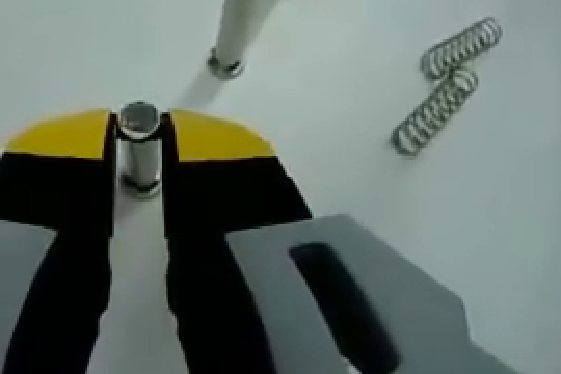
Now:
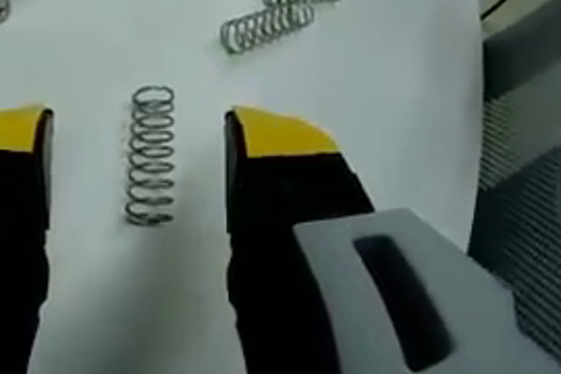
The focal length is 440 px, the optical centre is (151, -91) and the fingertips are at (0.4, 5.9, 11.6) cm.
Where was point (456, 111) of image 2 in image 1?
out of view
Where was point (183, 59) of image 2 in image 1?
[353, 167]
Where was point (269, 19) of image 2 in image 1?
[438, 100]
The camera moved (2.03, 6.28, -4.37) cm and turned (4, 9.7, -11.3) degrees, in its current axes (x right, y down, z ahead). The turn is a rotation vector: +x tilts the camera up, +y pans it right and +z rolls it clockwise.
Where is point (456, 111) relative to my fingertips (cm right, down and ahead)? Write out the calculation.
In image 1: out of view, so can't triangulate
Estimated depth ≈ 18.3 cm
Right of the camera ≈ 17.0 cm
Down from the camera ≈ 11.3 cm
From the fingertips = (right, down, depth) - fingertips = (17.0, 11.3, 18.3) - (0.4, 5.9, 11.6) = (16.6, 5.4, 6.7) cm
Between the fingers? no
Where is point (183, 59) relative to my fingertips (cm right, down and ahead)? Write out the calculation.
In image 1: (353, 167)
Lens distortion: too large to triangulate
Estimated depth ≈ 18.2 cm
Right of the camera ≈ 1.4 cm
Down from the camera ≈ 6.5 cm
From the fingertips = (right, down, depth) - fingertips = (1.4, 6.5, 18.2) - (0.4, 5.9, 11.6) = (1.0, 0.6, 6.6) cm
Between the fingers? no
